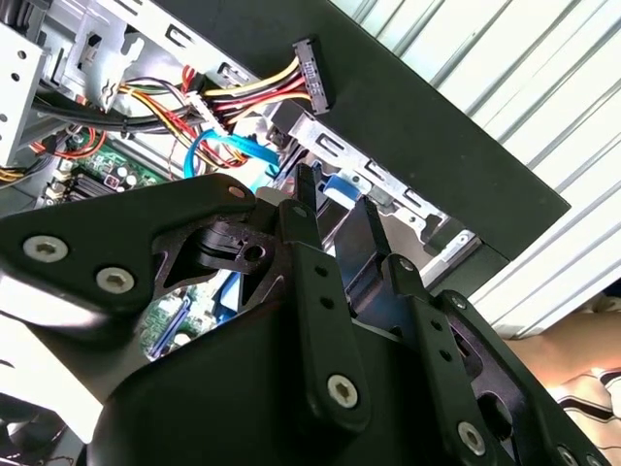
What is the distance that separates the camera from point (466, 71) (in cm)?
30.2

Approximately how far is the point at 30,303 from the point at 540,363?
1.621 feet

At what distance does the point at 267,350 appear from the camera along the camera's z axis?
7.3 centimetres

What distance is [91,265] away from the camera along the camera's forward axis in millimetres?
68

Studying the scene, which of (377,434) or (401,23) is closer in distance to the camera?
(377,434)

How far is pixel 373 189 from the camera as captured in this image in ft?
0.610

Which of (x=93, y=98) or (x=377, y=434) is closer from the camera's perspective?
(x=377, y=434)

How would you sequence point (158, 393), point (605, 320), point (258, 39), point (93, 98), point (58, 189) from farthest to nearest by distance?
1. point (605, 320)
2. point (58, 189)
3. point (93, 98)
4. point (258, 39)
5. point (158, 393)

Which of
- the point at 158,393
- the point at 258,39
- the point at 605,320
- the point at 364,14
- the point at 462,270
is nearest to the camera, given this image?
the point at 158,393

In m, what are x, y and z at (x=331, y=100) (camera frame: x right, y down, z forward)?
(0.008, -0.047, 0.137)

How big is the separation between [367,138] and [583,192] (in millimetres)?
304

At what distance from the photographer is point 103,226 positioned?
77 mm

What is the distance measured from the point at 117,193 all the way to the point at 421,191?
0.395 feet

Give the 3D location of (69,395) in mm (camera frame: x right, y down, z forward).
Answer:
(-40, 27, 63)

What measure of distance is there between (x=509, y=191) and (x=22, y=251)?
0.169 metres

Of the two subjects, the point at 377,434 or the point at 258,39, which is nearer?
the point at 377,434

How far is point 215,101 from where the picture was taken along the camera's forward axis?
147mm

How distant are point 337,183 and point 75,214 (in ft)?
0.390

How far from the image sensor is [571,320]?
441mm

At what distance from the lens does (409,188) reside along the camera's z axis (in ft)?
0.556

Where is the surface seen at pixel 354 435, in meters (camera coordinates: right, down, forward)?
(0.007, 0.032, 0.060)

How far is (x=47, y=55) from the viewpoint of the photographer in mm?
152

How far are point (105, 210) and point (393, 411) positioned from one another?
0.072 meters
